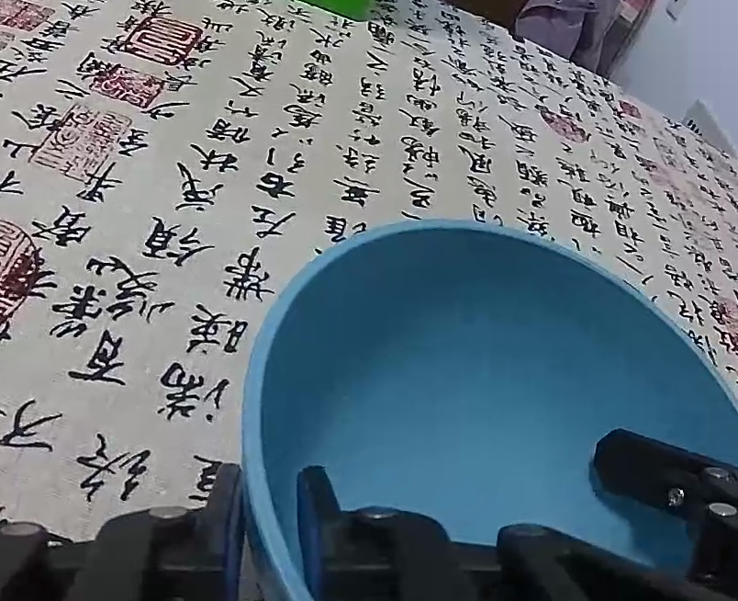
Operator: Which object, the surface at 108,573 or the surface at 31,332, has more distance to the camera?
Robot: surface at 31,332
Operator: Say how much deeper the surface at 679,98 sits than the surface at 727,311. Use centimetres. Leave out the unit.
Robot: 117.4
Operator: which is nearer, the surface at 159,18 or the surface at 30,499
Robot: surface at 30,499
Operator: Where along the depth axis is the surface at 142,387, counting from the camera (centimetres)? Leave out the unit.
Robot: 20.4
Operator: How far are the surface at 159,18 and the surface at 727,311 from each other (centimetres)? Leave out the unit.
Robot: 39.5
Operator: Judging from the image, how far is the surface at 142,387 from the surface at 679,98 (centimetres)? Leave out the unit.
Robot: 171.0
